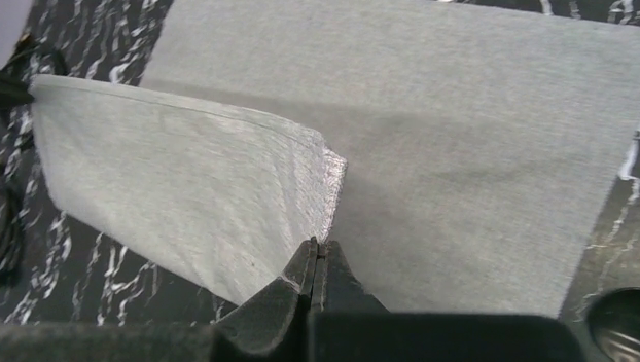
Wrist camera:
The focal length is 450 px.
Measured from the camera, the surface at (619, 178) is 28.8 centimeters away.
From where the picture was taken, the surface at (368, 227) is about 36.8 centimeters away.
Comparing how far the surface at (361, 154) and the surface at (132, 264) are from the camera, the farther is the surface at (132, 264).
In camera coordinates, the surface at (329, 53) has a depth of 42.2 centimeters.
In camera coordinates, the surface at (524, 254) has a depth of 30.7 centimeters.
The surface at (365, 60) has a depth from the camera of 40.2 centimeters.
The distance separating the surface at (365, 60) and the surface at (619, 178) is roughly 22.3 centimeters.
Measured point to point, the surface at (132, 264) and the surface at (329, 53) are 30.8 centimeters apart.
